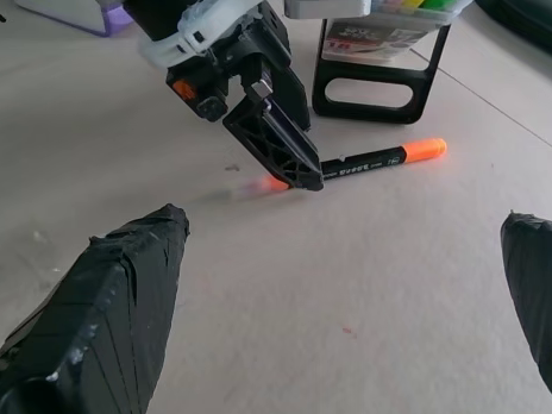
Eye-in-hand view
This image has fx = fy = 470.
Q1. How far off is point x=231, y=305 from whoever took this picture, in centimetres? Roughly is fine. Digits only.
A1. 23

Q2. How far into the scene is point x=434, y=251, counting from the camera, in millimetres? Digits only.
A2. 259

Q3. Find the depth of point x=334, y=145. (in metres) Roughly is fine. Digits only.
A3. 0.31

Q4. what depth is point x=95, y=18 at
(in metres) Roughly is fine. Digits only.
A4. 0.35

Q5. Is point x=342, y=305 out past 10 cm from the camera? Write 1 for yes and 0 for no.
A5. 1

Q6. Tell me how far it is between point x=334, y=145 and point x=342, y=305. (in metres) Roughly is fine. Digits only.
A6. 0.12

